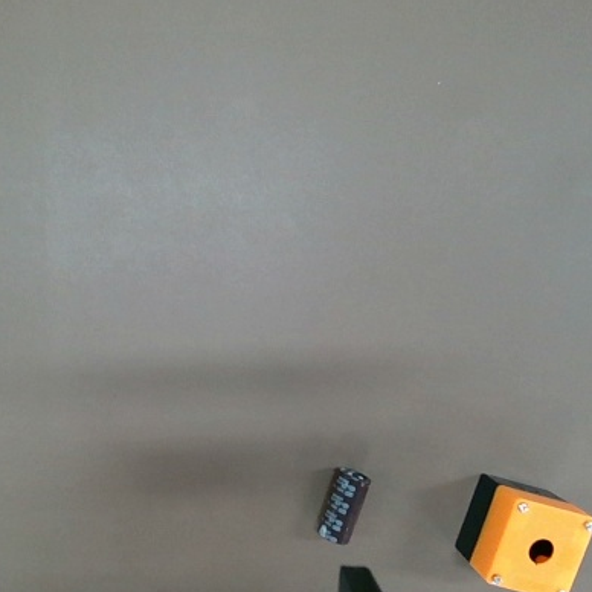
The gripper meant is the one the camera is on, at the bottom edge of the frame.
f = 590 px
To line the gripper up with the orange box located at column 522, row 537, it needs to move 0.27 metres right.
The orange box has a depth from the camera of 0.48 metres.
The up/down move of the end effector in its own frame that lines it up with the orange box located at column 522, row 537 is 0.12 metres down.
